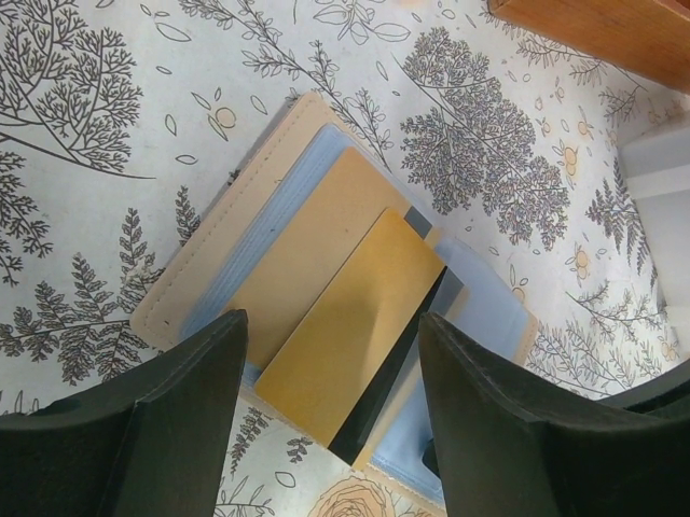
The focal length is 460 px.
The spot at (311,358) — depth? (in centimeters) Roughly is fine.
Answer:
The distance between the lens and the spot at (311,358) is 16cm.
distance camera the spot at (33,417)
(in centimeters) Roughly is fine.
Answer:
The depth at the spot at (33,417) is 7cm.
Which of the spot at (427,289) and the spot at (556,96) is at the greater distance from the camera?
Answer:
As for the spot at (427,289) and the spot at (556,96), the farther away is the spot at (556,96).
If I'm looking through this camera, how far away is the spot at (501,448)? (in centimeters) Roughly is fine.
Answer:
The camera sees the spot at (501,448) at a depth of 8cm.
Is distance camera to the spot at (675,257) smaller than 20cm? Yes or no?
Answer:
No.
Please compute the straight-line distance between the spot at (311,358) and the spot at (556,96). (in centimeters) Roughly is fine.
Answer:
The Euclidean distance from the spot at (311,358) to the spot at (556,96) measures 21cm.
